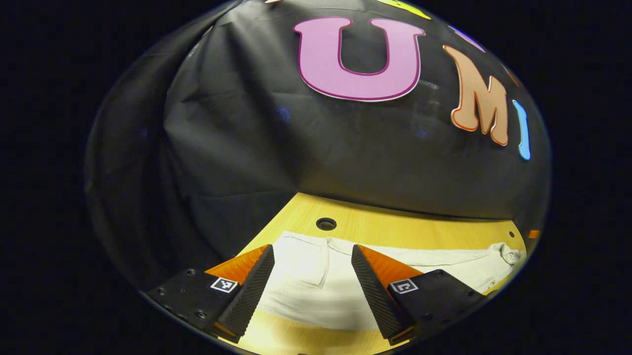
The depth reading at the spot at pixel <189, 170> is 393 mm.
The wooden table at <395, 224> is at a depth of 379 mm.
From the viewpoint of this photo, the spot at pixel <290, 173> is 467 mm away.
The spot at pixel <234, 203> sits 470 mm from the camera.
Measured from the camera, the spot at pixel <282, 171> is 461 mm away.
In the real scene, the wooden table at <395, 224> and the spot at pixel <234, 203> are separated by 496 mm, point to point.
